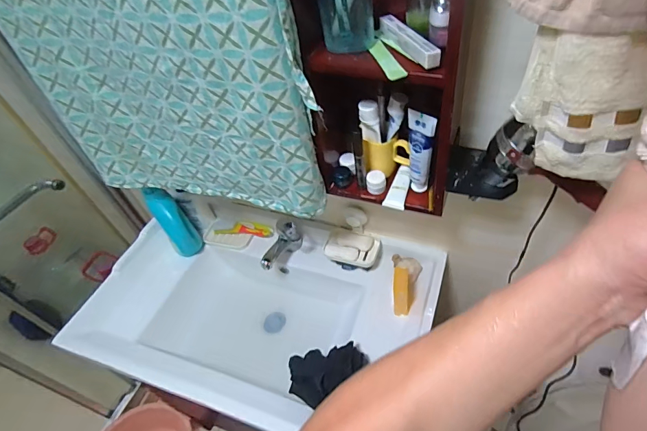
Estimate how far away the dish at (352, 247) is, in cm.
96.8
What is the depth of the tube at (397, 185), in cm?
70.8
